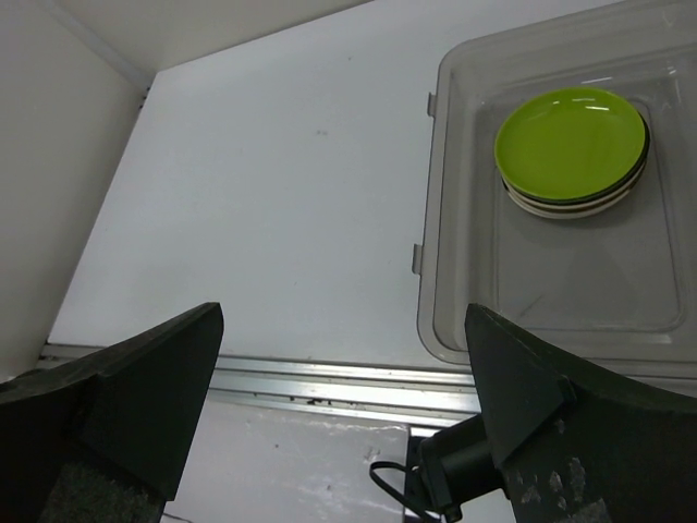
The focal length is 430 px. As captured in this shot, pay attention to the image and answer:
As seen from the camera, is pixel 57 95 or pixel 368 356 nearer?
pixel 368 356

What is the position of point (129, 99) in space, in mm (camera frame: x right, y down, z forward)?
(-583, -404, 1077)

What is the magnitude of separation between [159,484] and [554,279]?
461 mm

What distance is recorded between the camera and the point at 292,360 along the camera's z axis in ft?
1.902

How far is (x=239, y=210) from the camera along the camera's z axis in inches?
29.17

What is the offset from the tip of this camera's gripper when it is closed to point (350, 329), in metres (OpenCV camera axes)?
(-0.005, 0.074, 0.412)

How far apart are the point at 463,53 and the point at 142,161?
727 millimetres

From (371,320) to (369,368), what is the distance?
0.200 ft

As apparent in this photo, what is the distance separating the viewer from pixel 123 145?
41.51 inches

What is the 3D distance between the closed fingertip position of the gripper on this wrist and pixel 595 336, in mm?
387

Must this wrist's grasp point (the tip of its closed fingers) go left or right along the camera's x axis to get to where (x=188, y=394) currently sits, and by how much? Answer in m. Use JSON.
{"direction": "left", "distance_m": 0.043}

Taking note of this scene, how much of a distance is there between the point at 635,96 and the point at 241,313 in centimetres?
60.6

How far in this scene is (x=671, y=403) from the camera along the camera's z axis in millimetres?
65

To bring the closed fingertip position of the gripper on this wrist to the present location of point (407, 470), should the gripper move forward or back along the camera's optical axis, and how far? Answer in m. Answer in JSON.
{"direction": "forward", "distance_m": 0.306}

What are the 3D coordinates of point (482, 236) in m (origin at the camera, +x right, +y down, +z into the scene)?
(0.156, -0.027, 0.534)

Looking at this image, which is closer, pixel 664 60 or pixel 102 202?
pixel 664 60

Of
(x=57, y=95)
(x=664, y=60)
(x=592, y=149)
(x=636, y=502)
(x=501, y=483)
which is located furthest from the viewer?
(x=57, y=95)

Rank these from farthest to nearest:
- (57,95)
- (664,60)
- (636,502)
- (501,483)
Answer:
(57,95)
(664,60)
(501,483)
(636,502)

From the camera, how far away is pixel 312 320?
590 mm

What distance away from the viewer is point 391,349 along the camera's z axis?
0.527 metres

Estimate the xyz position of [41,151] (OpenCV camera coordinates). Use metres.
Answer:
(-0.664, -0.223, 0.887)

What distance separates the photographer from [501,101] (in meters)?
0.604

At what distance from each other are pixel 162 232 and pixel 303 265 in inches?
13.40

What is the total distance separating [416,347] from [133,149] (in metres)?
0.827

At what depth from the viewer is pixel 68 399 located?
72 millimetres

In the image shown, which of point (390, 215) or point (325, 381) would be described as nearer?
point (325, 381)

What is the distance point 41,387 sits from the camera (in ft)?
0.249
